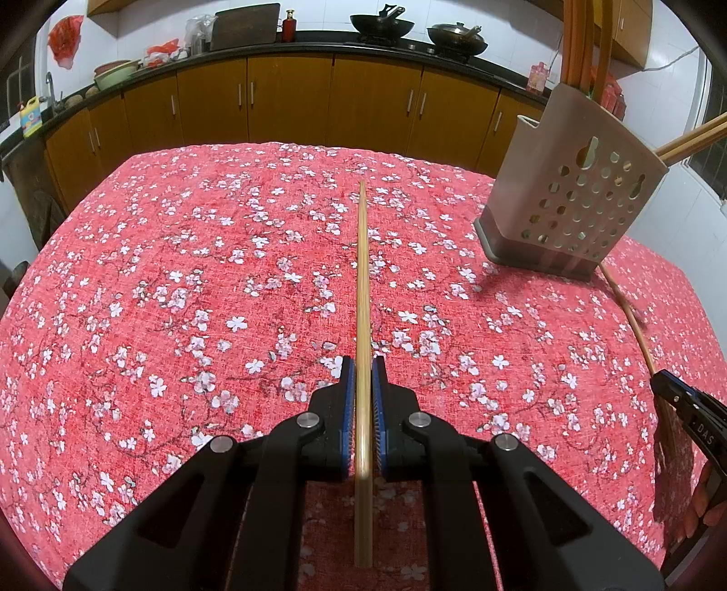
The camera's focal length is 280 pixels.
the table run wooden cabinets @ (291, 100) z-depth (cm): 97.5
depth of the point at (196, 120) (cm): 97.4
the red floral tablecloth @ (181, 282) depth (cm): 14.6
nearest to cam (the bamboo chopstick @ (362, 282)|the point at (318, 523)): point at (318, 523)
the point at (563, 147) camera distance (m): 0.117
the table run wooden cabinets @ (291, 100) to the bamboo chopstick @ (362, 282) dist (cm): 122.0
